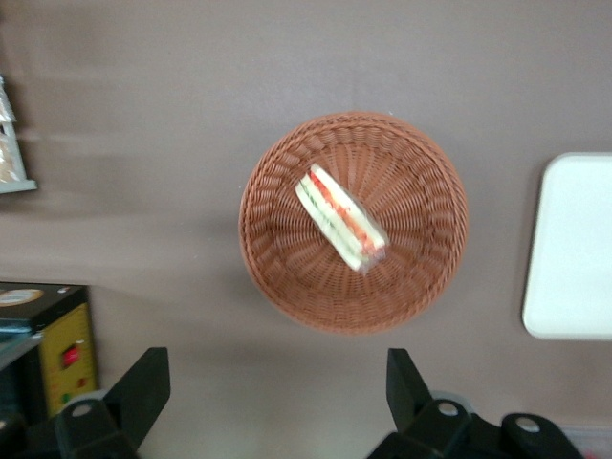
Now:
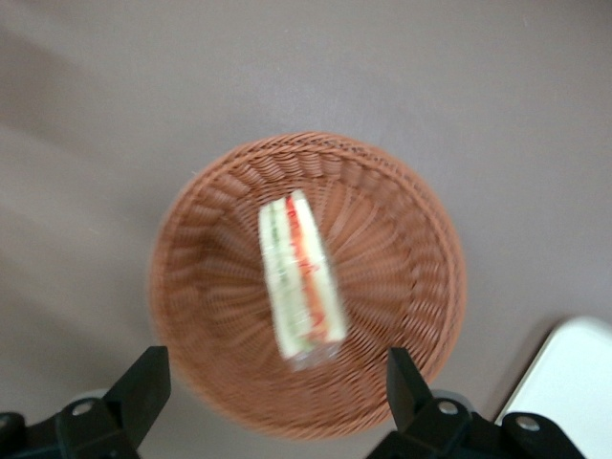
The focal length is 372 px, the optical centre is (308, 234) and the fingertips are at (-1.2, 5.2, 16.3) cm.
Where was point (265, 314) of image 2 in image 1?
[332, 256]
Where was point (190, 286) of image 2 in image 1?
[274, 262]
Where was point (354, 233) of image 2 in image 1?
[365, 174]
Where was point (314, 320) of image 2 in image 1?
[362, 240]
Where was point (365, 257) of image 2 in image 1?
[382, 186]
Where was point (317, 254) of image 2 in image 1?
[347, 200]
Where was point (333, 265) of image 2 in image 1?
[361, 202]
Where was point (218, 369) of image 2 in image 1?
[320, 306]
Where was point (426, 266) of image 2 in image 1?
[425, 172]
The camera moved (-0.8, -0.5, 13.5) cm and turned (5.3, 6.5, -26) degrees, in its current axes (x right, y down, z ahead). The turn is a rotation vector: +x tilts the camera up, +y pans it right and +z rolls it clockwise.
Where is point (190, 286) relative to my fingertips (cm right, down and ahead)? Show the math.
Match in image 1: (274, 262)
Lens distortion: small
Without the rotation = (274, 262) rotated by (-5.3, -6.5, 26) degrees = (215, 269)
Parallax in x = 215 − 190 = 25 px
Pixels from centre = 215 − 308 = -93 px
Depth = (focal length × move right − pixels from centre × move ahead) / parallax = (372 × (-0.8) − (-93) × 13.5) / 25 = (-297.6 − (-1255.5)) / 25 = 957.9 / 25 = 38.3 cm
Right of the camera = (x − centre x) × depth / focal length = (190 − 308) × 38.3 / 372 = -12.1 cm
Down from the camera = (y − centre y) × depth / focal length = (286 − 234) × 38.3 / 372 = 5.4 cm
Offset = (right, down, depth) − fingertips = (-12.1, 5.4, 38.3) − (-1.2, 5.2, 16.3) = (-10.9, 0.2, 22.0) cm
Between the fingers? no
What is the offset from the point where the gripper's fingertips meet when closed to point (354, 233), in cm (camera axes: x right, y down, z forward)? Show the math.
Match in image 1: (365, 174)
Lens distortion: small
Without the rotation = (365, 174) rotated by (-5.3, -6.5, 26) degrees = (336, 229)
Parallax in x = 336 − 354 = -18 px
Pixels from centre = 336 − 308 = 28 px
Depth = (focal length × move right − pixels from centre × move ahead) / parallax = (372 × (-0.8) − 28 × 13.5) / (-18) = (-297.6 − 378) / (-18) = -675.6 / (-18) = 37.5 cm
Right of the camera = (x − centre x) × depth / focal length = (354 − 308) × 37.5 / 372 = 4.6 cm
Down from the camera = (y − centre y) × depth / focal length = (233 − 234) × 37.5 / 372 = -0.1 cm
Offset = (right, down, depth) − fingertips = (4.6, -0.1, 37.5) − (-1.2, 5.2, 16.3) = (5.8, -5.3, 21.2) cm
Between the fingers? no
